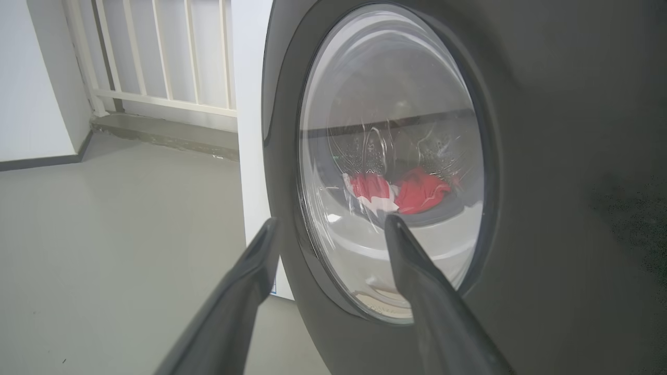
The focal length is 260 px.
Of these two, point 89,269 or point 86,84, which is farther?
point 86,84

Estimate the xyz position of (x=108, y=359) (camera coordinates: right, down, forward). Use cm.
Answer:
(-48.2, 33.8, 51.0)

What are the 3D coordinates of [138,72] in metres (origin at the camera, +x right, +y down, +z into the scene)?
(-1.092, -0.716, 1.361)

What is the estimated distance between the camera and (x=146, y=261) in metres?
0.755

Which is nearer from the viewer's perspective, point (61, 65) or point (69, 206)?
point (69, 206)

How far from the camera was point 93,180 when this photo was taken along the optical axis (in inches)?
44.84

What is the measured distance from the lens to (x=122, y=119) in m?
1.574

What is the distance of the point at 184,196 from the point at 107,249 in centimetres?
37.0

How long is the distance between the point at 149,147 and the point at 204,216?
0.934 meters

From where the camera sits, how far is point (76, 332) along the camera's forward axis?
0.546 m

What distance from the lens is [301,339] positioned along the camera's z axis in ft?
1.970

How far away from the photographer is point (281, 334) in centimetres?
60.7

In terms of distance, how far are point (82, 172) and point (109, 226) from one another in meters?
0.599

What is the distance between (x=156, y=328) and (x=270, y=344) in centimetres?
27.4

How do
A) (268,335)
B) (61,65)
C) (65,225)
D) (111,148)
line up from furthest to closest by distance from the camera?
(111,148), (61,65), (65,225), (268,335)

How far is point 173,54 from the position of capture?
4.249ft

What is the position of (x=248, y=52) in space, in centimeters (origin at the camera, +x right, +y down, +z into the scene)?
(-13.3, -23.1, 38.8)

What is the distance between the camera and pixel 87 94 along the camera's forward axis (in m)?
1.433

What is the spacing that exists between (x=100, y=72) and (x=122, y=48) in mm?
240

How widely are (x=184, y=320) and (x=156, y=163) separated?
107.9 cm

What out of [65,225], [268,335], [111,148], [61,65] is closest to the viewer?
[268,335]

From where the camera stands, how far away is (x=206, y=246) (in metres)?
0.838
